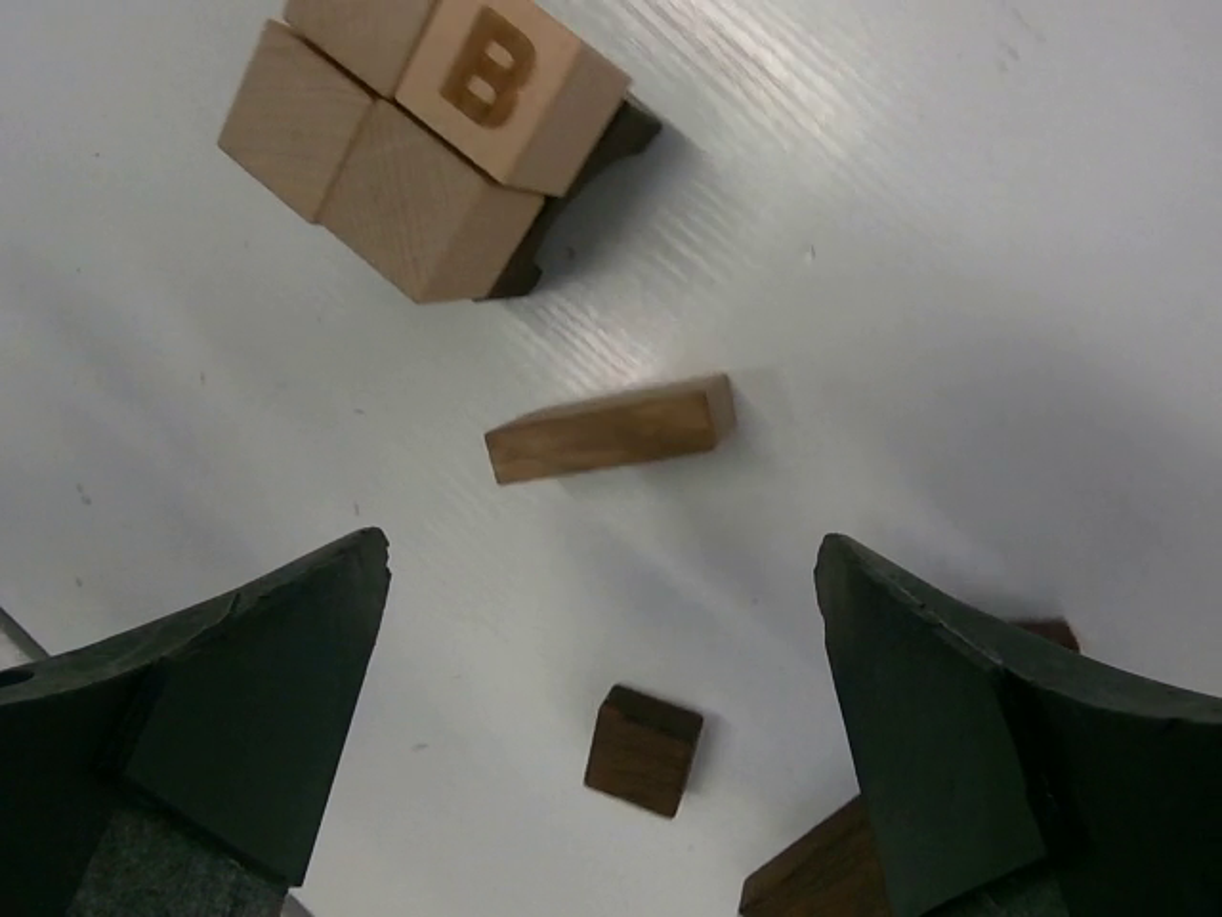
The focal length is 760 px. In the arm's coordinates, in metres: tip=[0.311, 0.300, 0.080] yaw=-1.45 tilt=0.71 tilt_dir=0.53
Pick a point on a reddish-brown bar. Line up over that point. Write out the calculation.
Reddish-brown bar: pixel (608, 430)
Spot straight below the gripper: (685, 468)
Gap right in the picture ≈ -0.011 m
Gap up in the picture ≈ 0.015 m
Picture right, in the arm's axes = (cos(yaw), sin(yaw)) = (cos(-1.45), sin(-1.45)) = (0.121, -0.993)
Picture up, in the arm's axes = (-sin(yaw), cos(yaw)) = (0.993, 0.121)
Move = gap right * picture right + gap up * picture up = -0.011 * (0.121, -0.993) + 0.015 * (0.993, 0.121) = (0.014, 0.013) m
Target = tip + move = (0.311, 0.300) + (0.014, 0.013) = (0.325, 0.313) m
Length of the move = sqrt(0.014^2 + 0.013^2) = 0.019 m
Lined up already (within 0.02 m)? 0.019 < 0.02, so yes
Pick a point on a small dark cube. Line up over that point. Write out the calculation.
Small dark cube: pixel (642, 749)
Spot straight below the gripper: (685, 468)
Gap right in the picture ≈ -0.007 m
Gap up in the picture ≈ -0.084 m
Picture right, in the arm's axes = (cos(yaw), sin(yaw)) = (cos(-1.45), sin(-1.45)) = (0.121, -0.993)
Picture up, in the arm's axes = (-sin(yaw), cos(yaw)) = (0.993, 0.121)
Move = gap right * picture right + gap up * picture up = -0.007 * (0.121, -0.993) + (-0.084) * (0.993, 0.121) = (-0.084, -0.003) m
Target = tip + move = (0.311, 0.300) + (-0.084, -0.003) = (0.227, 0.297) m
Length of the move = sqrt((-0.084)^2 + (-0.003)^2) = 0.084 m
Lined up already (within 0.02 m)? 0.084 >= 0.02, so no
